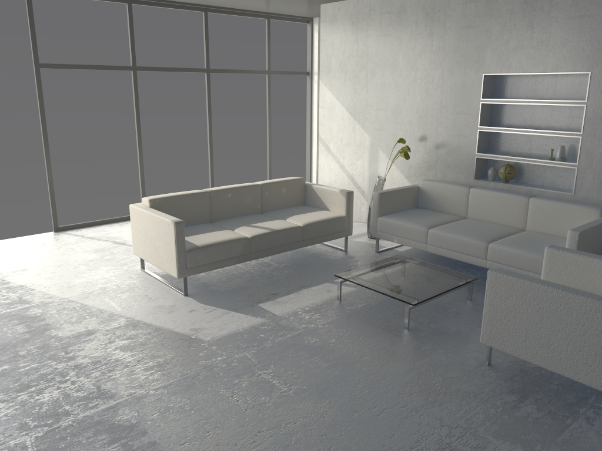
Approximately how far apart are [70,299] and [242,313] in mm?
1331

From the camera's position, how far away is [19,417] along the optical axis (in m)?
2.50

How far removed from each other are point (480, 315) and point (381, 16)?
3.45m

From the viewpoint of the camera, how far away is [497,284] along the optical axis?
9.12 feet

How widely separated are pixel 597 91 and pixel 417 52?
1.79 meters

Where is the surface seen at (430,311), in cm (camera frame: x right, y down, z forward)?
(92, 61, 372)

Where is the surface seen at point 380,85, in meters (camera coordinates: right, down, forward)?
(0.87, -1.53, 5.71)

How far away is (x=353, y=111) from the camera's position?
6.07 metres

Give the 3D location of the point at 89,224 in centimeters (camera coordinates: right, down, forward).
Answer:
(-240, -2, 592)

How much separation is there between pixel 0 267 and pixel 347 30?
4.31 m

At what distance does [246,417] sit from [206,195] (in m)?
2.46

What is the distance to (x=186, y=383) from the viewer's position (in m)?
2.79

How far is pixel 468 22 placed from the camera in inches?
189

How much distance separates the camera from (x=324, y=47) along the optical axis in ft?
20.5

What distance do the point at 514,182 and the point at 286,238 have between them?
7.26ft

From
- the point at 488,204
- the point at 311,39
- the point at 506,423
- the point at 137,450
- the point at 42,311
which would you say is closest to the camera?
the point at 137,450

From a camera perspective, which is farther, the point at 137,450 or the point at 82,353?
the point at 82,353

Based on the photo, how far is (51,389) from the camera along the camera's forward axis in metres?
2.74

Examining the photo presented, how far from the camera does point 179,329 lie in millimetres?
3425

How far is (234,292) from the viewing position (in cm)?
405

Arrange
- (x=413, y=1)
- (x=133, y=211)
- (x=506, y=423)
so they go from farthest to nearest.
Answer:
1. (x=413, y=1)
2. (x=133, y=211)
3. (x=506, y=423)

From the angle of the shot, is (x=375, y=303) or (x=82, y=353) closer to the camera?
(x=82, y=353)

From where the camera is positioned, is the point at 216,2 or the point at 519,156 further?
the point at 216,2
